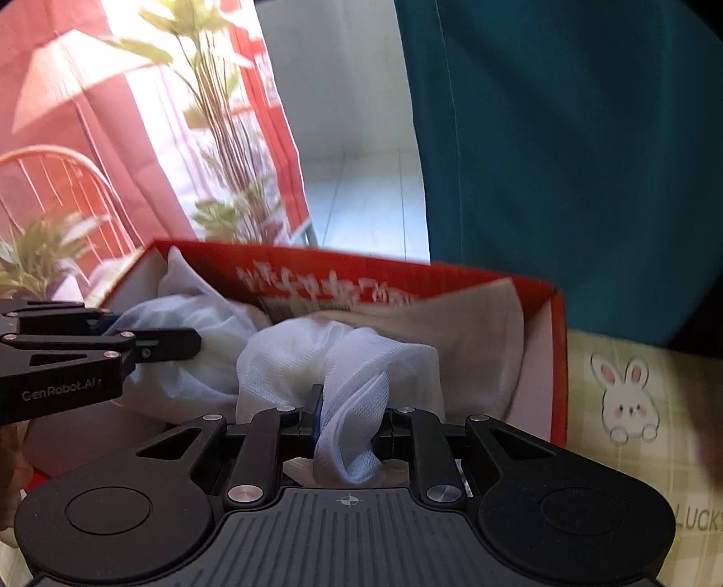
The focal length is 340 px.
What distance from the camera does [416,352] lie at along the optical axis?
13.3cm

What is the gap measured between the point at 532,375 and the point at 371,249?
1.08 metres

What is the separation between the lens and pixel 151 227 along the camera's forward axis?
54.9 cm

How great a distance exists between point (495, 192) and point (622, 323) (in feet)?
0.61

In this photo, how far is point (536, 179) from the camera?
19.7 cm

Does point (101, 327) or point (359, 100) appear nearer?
point (101, 327)

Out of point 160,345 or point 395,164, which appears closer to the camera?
point 160,345

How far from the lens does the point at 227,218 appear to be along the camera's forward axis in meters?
0.71

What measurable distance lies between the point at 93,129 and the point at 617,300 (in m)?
0.72

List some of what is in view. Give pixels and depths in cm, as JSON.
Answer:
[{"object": "beige cloth", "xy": [475, 325], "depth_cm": 17.3}]

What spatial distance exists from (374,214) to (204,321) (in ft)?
4.08

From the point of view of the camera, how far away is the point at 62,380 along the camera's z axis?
9.8cm

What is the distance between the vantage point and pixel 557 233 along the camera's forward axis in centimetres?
21.9

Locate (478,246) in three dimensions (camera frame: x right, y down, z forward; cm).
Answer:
(11.6, -6.1, 27.7)

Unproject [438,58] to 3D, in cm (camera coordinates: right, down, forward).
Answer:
(6.1, -17.1, 17.0)

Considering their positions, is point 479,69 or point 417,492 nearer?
point 417,492

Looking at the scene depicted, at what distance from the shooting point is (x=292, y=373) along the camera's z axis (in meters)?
0.14

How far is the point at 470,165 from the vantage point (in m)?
0.22
